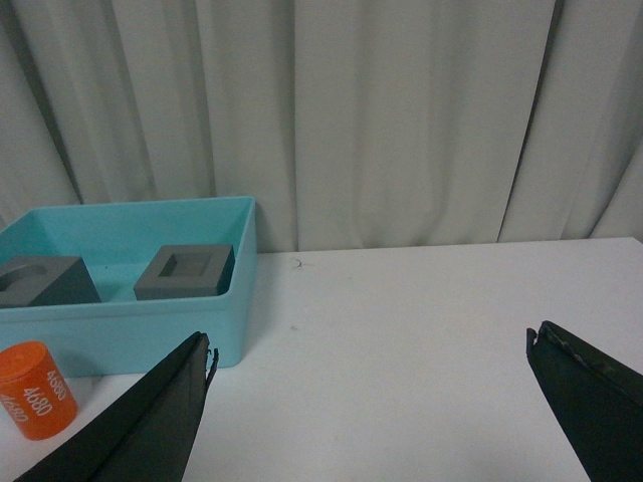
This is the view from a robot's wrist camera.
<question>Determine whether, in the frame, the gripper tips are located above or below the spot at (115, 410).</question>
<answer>above</answer>
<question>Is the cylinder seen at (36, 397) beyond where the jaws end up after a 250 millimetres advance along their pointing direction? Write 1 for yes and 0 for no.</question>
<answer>0</answer>
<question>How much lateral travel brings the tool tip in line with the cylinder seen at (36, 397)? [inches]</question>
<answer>10.0 inches to the left</answer>
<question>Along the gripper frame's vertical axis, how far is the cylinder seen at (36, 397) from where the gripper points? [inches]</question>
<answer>8.4 inches down</answer>
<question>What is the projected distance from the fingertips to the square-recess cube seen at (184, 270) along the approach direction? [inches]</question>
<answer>12.3 inches</answer>
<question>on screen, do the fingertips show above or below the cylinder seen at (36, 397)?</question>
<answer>above</answer>
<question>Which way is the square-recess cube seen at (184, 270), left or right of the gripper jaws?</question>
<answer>left</answer>
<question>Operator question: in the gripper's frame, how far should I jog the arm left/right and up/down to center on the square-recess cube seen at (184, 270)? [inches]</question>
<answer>6.7 inches to the left, 7.4 inches down</answer>
